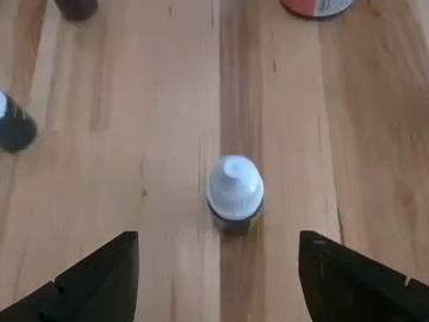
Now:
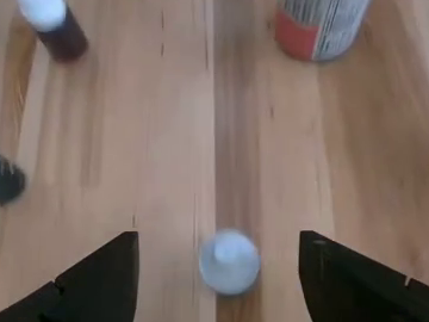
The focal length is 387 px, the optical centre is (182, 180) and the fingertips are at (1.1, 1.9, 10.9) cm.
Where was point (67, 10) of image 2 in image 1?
out of view
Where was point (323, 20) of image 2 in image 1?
out of view
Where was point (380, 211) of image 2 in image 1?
[377, 156]
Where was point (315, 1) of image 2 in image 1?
out of view
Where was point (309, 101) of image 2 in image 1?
[310, 56]
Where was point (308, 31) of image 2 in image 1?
out of view
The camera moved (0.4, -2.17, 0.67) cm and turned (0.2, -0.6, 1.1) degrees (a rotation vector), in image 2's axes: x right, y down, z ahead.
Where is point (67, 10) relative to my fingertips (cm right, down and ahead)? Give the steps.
Same point in image 1: out of view, so can't triangulate
Depth ≈ 16.9 cm
Right of the camera = (x - centre x) × depth / focal length = (67 - 182) × 16.9 / 387 = -5.0 cm
Down from the camera = (y - centre y) × depth / focal length = (10 - 180) × 16.9 / 387 = -7.4 cm
Offset = (right, down, depth) - fingertips = (-5.0, -7.4, 16.9) - (1.1, 1.9, 10.9) = (-6.1, -9.3, 6.0) cm
Between the fingers? no
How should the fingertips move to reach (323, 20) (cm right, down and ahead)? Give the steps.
Same point in image 1: out of view, so can't triangulate
Depth ≈ 14.6 cm
Right of the camera = (x - centre x) × depth / focal length = (323 - 182) × 14.6 / 387 = 5.3 cm
Down from the camera = (y - centre y) × depth / focal length = (20 - 180) × 14.6 / 387 = -6.0 cm
Offset = (right, down, depth) - fingertips = (5.3, -6.0, 14.6) - (1.1, 1.9, 10.9) = (4.2, -7.9, 3.7) cm
Between the fingers? no
